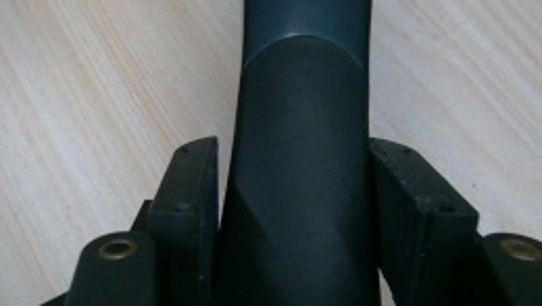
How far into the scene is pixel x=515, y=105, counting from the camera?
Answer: ~193 mm
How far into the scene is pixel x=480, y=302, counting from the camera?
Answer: ~69 mm
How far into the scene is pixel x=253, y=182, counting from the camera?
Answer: ~92 mm
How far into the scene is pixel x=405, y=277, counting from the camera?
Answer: ~81 mm
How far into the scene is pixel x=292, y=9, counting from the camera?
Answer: ~107 mm
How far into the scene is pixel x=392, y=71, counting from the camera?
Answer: ~196 mm
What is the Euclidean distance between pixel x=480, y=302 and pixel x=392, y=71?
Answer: ~141 mm
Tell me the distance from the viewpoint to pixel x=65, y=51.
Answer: ~198 mm
